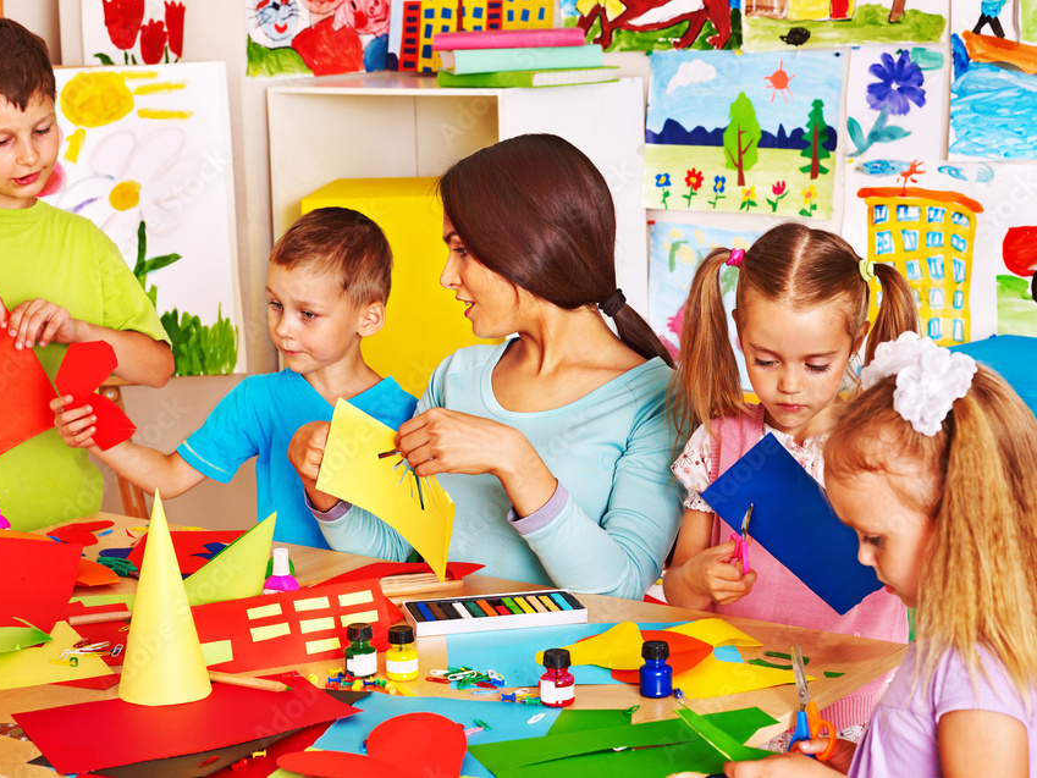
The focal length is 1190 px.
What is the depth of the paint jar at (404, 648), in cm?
121.0
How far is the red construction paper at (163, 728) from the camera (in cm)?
111.5
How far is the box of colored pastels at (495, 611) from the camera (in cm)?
133.0
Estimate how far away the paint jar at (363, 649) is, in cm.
122.2
